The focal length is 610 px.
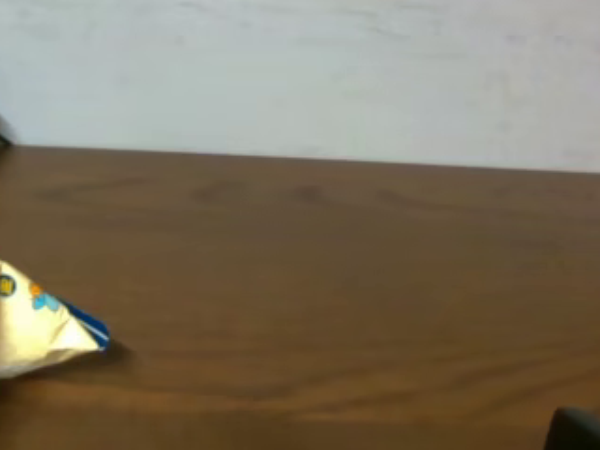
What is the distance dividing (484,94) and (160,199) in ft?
1.066

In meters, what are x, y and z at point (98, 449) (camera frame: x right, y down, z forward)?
(-0.097, 0.109, 0.280)

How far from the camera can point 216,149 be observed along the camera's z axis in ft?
1.973

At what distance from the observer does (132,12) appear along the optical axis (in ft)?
1.733

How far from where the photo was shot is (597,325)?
16.76 inches

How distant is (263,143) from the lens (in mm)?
604

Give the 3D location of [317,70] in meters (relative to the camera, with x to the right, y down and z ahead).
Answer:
(0.015, -0.143, 0.577)

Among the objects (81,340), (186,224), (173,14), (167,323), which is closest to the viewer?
(81,340)

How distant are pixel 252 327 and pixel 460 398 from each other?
0.414ft

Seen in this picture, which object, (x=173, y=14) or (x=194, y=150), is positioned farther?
(x=194, y=150)

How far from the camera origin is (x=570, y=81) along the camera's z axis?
614mm

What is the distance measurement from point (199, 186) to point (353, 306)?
0.664ft

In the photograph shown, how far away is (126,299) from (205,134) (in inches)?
9.78

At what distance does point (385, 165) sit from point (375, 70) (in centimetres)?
9.5

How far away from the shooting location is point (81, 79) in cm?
55.0

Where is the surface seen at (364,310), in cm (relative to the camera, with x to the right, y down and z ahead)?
(4.1, 5.6, 40.8)

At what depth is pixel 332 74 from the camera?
58.0cm

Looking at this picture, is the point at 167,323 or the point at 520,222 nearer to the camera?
the point at 167,323

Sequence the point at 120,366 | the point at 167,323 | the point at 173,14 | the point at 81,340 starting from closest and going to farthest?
the point at 81,340 → the point at 120,366 → the point at 167,323 → the point at 173,14

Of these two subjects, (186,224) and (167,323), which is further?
(186,224)

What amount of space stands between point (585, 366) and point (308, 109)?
12.97 inches

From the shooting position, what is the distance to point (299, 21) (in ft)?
1.812

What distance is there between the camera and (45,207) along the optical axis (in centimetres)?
47.7
